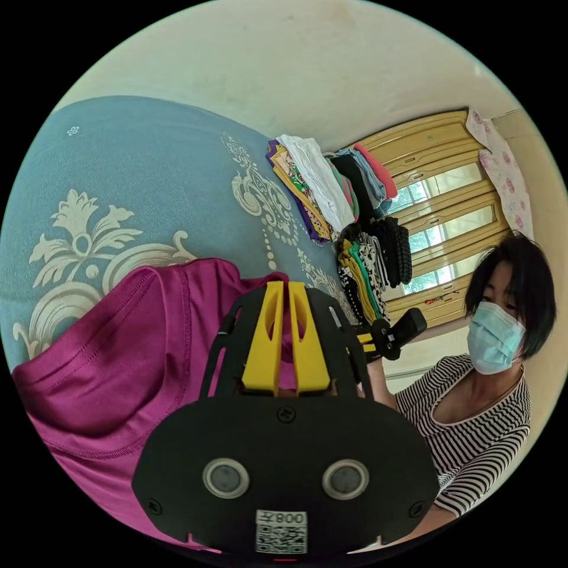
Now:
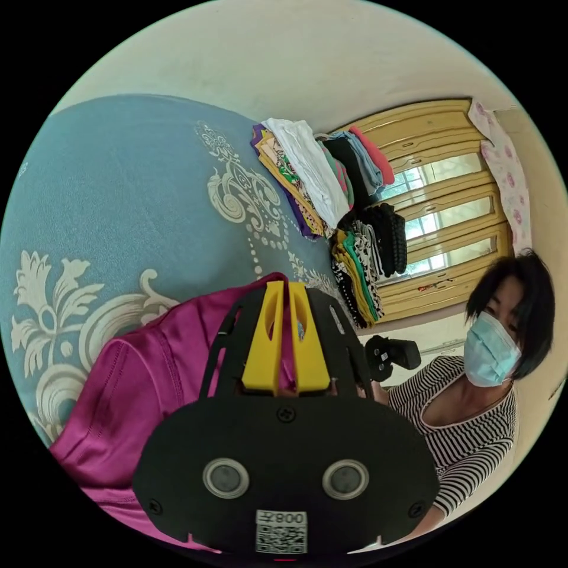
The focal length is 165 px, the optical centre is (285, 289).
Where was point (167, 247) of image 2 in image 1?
[197, 219]
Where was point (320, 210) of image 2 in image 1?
[326, 216]
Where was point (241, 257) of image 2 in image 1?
[256, 242]
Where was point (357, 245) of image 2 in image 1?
[361, 251]
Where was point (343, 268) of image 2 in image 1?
[349, 272]
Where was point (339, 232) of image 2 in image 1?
[345, 241]
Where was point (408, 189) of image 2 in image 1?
[413, 203]
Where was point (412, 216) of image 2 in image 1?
[416, 229]
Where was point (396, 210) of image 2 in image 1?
[400, 223]
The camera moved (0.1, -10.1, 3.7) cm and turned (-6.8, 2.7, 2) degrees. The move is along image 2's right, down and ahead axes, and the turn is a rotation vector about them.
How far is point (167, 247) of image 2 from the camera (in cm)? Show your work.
In image 1: (197, 219)
Lens distortion: too large to triangulate
Depth by eye ≈ 23.5 cm
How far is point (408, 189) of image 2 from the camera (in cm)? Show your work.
In image 1: (413, 203)
Lens distortion: too large to triangulate
Depth by eye ≈ 135.6 cm
